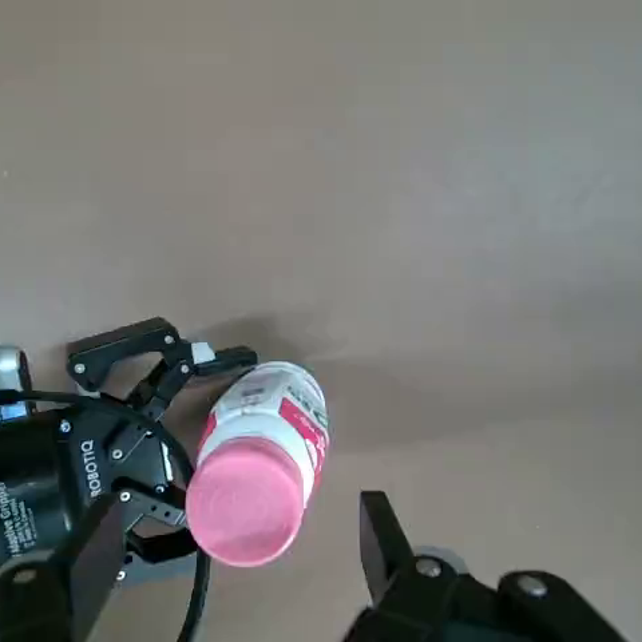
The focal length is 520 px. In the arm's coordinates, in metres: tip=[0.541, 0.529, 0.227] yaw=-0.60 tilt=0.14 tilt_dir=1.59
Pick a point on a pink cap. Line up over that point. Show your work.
Pink cap: pixel (246, 494)
Spot straight below the gripper: (250, 491)
Gap right in the image: about 0.000 m
Gap up in the image: about -0.001 m
Image right, in the arm's axes = (cos(yaw), sin(yaw)) = (cos(-0.60), sin(-0.60)) = (0.825, -0.565)
Image up, in the arm's axes = (-sin(yaw), cos(yaw)) = (0.565, 0.825)
Move = gap right * image right + gap up * image up = 0.000 * (0.825, -0.565) + (-0.001) * (0.565, 0.825) = (-0.001, -0.001) m
New position = tip + move = (0.541, 0.529) + (-0.001, -0.001) = (0.540, 0.528) m
Length of the move = sqrt((-0.001)^2 + (-0.001)^2) = 0.001 m
Lined up to begin with (within 0.02 m)? 0.001 < 0.02, so yes
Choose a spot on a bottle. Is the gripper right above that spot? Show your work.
Bottle: pixel (264, 444)
Spot straight below the gripper: (250, 491)
Gap right in the image: about 0.004 m
Gap up in the image: about 0.012 m
Image right, in the arm's axes = (cos(yaw), sin(yaw)) = (cos(-0.60), sin(-0.60)) = (0.825, -0.565)
Image up, in the arm's axes = (-sin(yaw), cos(yaw)) = (0.565, 0.825)
Move = gap right * image right + gap up * image up = 0.004 * (0.825, -0.565) + 0.012 * (0.565, 0.825) = (0.010, 0.008) m
New position = tip + move = (0.541, 0.529) + (0.010, 0.008) = (0.551, 0.537) m
Length of the move = sqrt(0.010^2 + 0.008^2) = 0.013 m
Lined up (within 0.02 m)? 0.013 < 0.02, so yes
